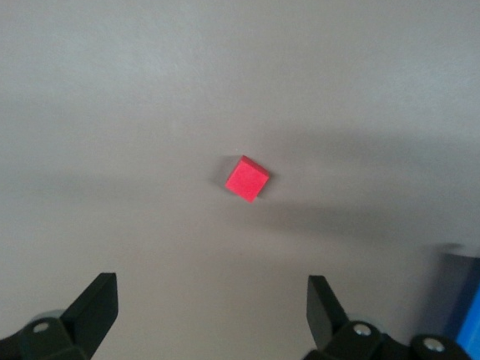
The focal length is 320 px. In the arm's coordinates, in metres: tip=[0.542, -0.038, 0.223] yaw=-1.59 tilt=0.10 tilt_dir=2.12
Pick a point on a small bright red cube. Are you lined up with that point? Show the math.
Small bright red cube: at (248, 178)
Going straight down, the gripper lands at: (241, 197)
Offset right in the picture ≈ 0.010 m
Offset up in the picture ≈ 0.027 m
Picture right, in the arm's axes = (cos(yaw), sin(yaw)) = (cos(-1.59), sin(-1.59)) = (-0.019, -1.000)
Picture up, in the arm's axes = (-sin(yaw), cos(yaw)) = (1.000, -0.019)
Move = offset right × picture right + offset up × picture up = 0.010 × (-0.019, -1.000) + 0.027 × (1.000, -0.019) = (0.027, -0.011) m
Goal = tip + move = (0.542, -0.038) + (0.027, -0.011) = (0.569, -0.049) m
Length of the move = √(0.027² + (-0.011)²) = 0.029 m
Lined up (within 0.02 m)? 0.029 ≥ 0.02, so no
